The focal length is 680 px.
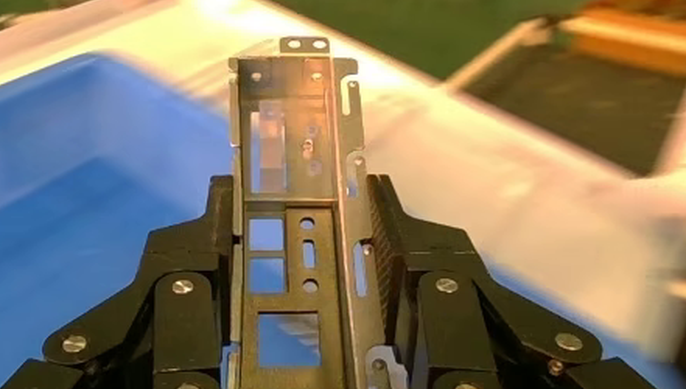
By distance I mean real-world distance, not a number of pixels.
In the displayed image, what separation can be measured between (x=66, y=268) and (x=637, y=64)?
1.43m

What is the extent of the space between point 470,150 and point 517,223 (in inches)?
3.16

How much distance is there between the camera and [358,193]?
6.40 inches

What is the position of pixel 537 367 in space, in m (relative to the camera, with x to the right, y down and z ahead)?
(0.030, 0.027, 0.110)

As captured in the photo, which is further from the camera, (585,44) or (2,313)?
(585,44)

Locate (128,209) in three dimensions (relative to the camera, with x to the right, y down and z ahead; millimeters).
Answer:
(-129, 9, 395)

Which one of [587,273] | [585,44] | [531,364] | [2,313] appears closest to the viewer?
[531,364]

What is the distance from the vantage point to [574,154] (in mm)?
544

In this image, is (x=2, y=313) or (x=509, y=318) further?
(x=2, y=313)

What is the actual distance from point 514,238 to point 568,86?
1008 millimetres

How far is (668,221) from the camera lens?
49.4 centimetres

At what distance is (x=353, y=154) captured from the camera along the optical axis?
0.17m

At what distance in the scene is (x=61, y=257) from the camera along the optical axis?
0.36 m

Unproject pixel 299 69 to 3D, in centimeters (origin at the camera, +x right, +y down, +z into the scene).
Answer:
(-1.2, -3.3, 17.8)

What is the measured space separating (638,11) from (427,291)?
1.60m

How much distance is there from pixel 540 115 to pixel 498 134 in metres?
0.76

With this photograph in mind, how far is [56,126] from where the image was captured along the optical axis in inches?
15.22

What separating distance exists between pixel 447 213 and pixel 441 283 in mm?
352

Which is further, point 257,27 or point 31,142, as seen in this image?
point 257,27

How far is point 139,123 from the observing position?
40.4cm

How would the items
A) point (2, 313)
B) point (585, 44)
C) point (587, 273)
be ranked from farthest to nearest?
point (585, 44)
point (587, 273)
point (2, 313)

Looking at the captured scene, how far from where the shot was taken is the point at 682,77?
58.85 inches

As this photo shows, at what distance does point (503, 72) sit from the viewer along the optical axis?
1401mm
